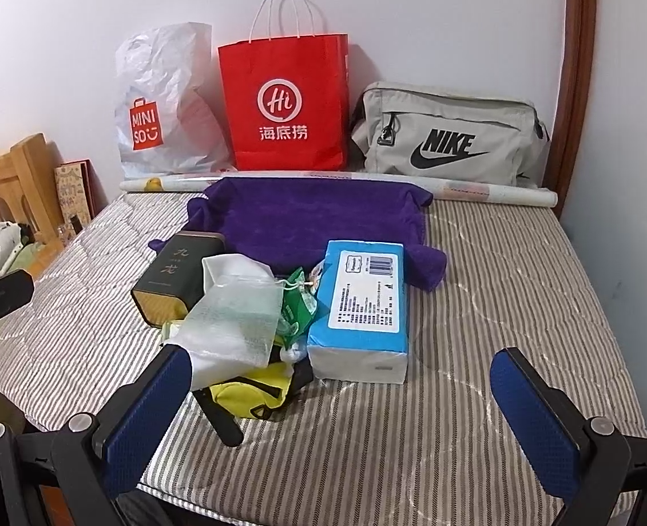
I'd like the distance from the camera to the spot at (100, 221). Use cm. The depth is 62 centimetres.
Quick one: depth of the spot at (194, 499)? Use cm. 24 centimetres from the camera.
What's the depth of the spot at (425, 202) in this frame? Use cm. 56 centimetres or so.
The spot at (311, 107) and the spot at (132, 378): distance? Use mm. The distance is about 528 millimetres.
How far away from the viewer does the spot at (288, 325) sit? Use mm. Looks like 334 millimetres.
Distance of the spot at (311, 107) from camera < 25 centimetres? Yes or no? No
